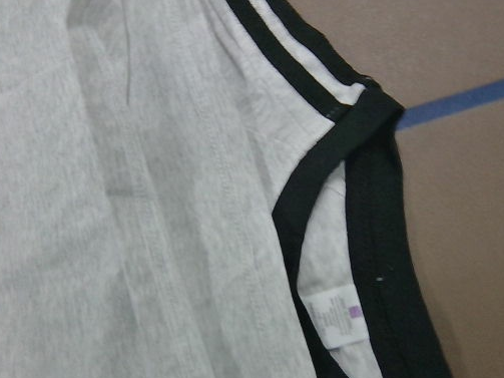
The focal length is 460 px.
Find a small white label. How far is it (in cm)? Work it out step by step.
Pixel: (336, 313)
Edges: (327, 290), (343, 344)
Span in the image = √((343 - 327)² + (344 - 290)²) = 56 px
Physical span ≈ 2.6 cm
Depth = focal length × physical span / span in the image = 460 × 2.6 / 56 = 21.4 cm
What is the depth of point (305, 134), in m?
0.239
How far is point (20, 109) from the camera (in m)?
0.275
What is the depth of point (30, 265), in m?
0.251
